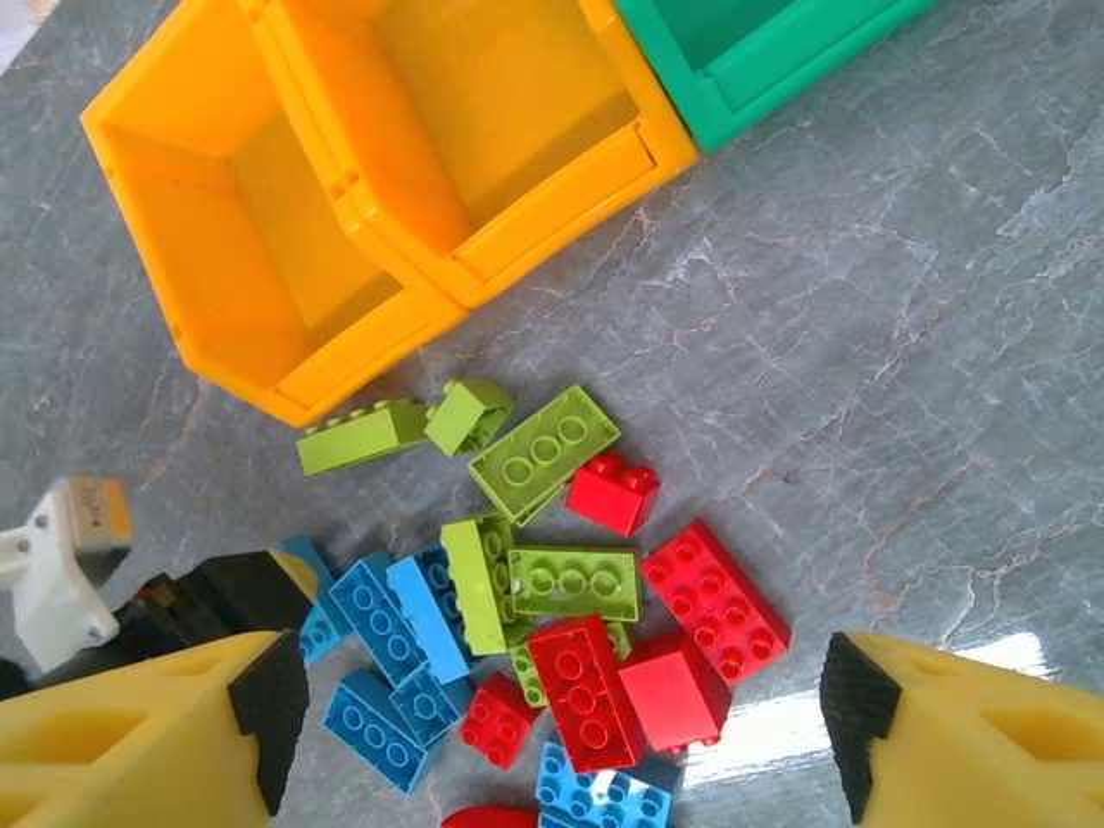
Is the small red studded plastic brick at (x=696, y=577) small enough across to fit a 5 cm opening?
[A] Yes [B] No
[A]
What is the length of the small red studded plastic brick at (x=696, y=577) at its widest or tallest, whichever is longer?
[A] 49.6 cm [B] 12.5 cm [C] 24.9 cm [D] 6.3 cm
[D]
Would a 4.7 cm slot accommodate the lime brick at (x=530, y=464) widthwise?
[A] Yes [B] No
[A]
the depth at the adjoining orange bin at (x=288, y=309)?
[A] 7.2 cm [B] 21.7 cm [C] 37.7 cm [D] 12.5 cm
[C]
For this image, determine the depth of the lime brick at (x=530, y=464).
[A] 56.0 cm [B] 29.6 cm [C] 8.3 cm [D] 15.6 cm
[B]
